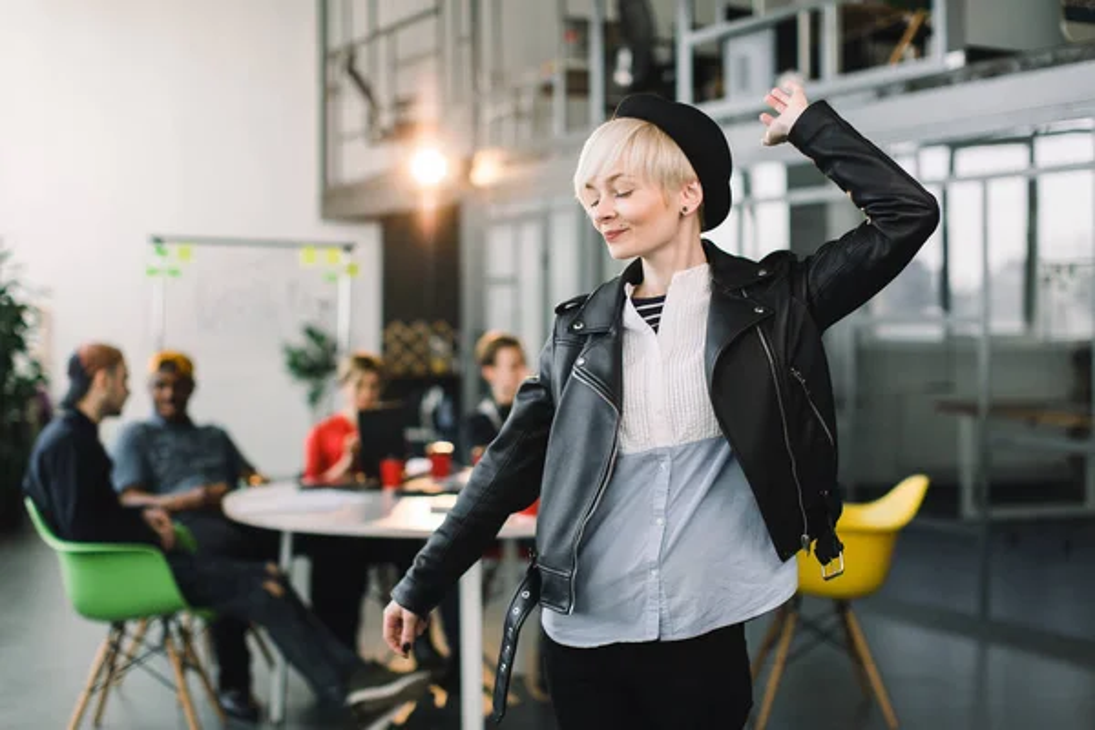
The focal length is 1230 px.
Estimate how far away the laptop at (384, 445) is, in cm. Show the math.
Edges: (375, 408), (378, 479)
Physical size ≈ 27.3 cm
Size in the image = sqrt((378 - 375)^2 + (479 - 408)^2) = 71 px
Depth = focal length * physical size / size in the image = 1230 * 27.3 / 71 = 472.9 cm
